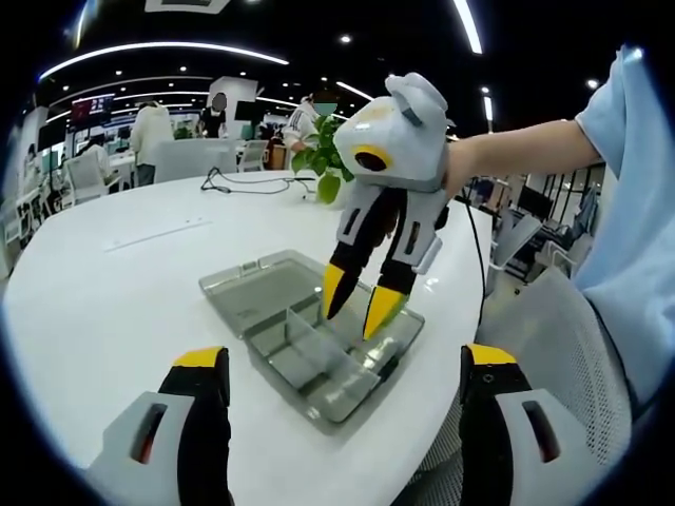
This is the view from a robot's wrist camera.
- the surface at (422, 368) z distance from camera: 22.5 centimetres
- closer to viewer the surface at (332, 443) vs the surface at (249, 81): the surface at (332, 443)
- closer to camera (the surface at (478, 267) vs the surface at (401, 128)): the surface at (401, 128)
